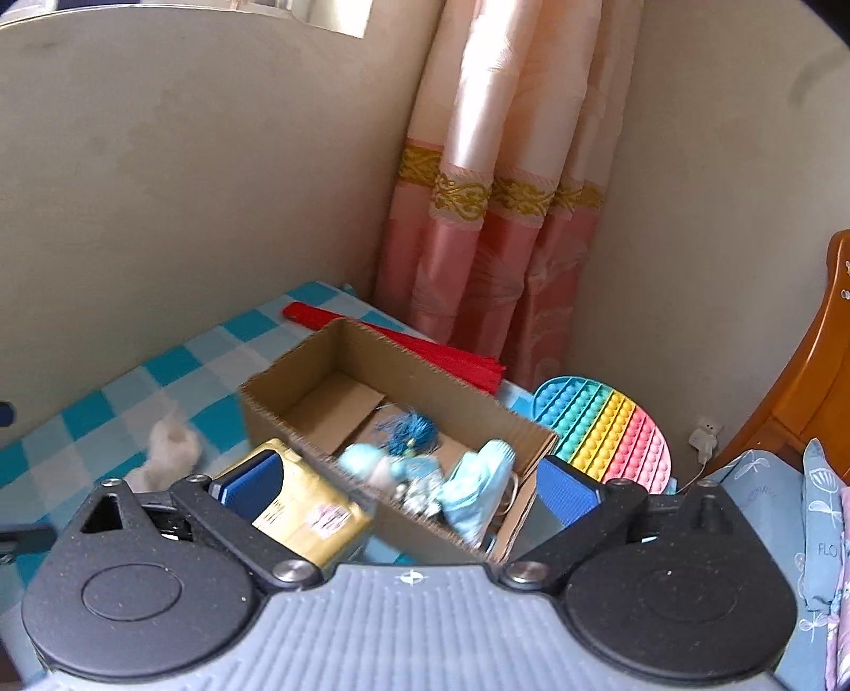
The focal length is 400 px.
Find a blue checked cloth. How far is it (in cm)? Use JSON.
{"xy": [95, 440], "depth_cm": 27.3}
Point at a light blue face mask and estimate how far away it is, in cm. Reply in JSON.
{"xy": [470, 495], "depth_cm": 27.2}
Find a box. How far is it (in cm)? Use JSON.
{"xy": [323, 397], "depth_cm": 37.6}
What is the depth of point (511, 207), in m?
0.529
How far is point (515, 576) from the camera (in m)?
0.056
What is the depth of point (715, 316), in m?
0.806
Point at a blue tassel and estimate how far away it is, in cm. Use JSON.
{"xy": [411, 430], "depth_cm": 34.8}
